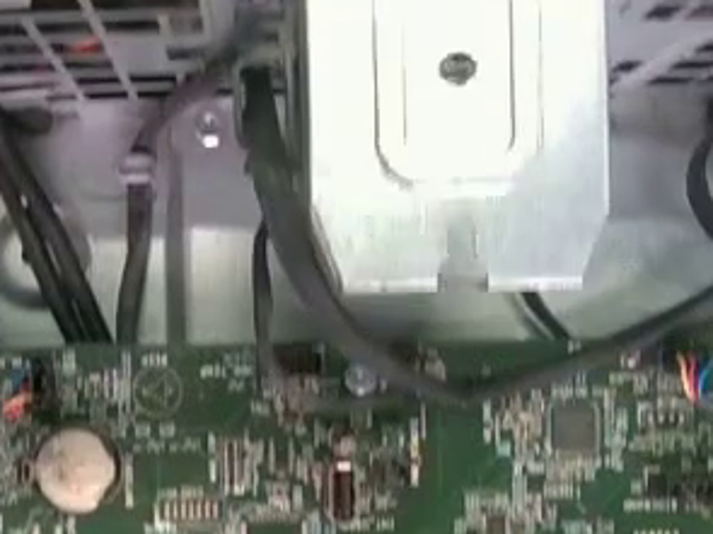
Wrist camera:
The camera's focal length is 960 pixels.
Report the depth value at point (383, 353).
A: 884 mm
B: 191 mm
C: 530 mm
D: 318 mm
B
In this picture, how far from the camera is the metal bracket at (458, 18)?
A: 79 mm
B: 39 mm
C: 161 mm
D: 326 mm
C
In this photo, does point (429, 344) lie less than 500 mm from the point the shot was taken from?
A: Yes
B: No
A
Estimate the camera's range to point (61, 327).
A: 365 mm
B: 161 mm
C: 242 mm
C
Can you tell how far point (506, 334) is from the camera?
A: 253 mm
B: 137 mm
A
